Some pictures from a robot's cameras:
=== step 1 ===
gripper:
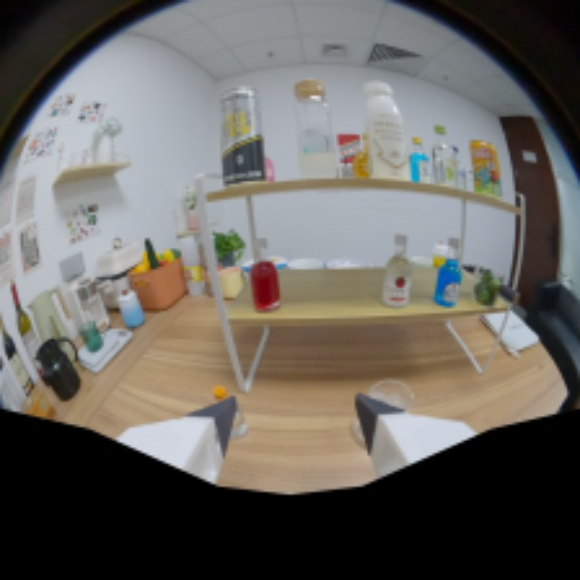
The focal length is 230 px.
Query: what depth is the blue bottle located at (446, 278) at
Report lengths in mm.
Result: Around 263 mm.
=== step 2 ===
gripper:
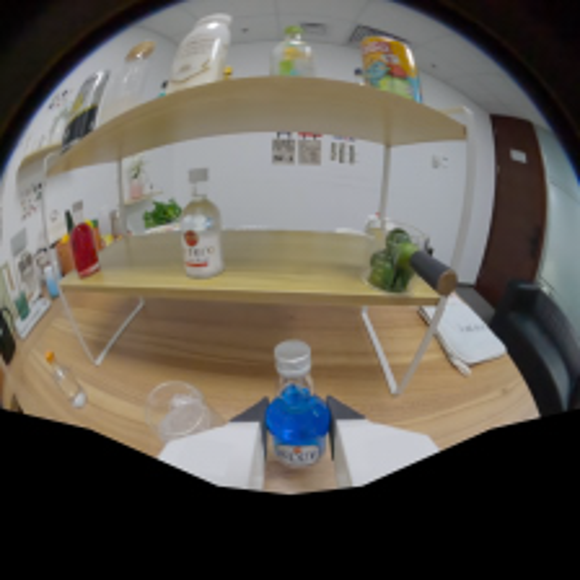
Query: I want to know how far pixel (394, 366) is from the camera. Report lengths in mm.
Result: Around 313 mm.
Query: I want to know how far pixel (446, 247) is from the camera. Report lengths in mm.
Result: Around 2046 mm.
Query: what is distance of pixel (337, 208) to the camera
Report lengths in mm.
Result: Around 1896 mm.
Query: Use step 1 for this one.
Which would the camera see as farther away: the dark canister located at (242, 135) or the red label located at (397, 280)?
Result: The red label.
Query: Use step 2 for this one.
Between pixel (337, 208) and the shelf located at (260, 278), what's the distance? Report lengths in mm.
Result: Around 1901 mm.
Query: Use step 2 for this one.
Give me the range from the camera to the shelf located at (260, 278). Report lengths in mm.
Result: Around 200 mm.
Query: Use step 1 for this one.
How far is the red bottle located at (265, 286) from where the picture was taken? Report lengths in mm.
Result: Around 299 mm.
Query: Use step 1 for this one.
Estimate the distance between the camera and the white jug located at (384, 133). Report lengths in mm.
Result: Around 198 mm.
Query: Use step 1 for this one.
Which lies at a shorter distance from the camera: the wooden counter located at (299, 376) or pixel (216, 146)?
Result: The wooden counter located at (299, 376).
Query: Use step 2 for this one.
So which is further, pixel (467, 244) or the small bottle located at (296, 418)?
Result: Pixel (467, 244).
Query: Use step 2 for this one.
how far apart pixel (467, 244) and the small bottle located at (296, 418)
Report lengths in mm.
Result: Around 2911 mm.
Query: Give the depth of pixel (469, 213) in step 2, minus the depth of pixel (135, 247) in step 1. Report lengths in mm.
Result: -596 mm.
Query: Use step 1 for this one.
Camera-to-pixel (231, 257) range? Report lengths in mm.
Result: Around 1474 mm.
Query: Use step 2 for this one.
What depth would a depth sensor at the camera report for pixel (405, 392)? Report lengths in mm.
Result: Around 267 mm.
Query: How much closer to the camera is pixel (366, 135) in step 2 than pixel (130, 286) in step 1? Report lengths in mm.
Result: 429 mm.
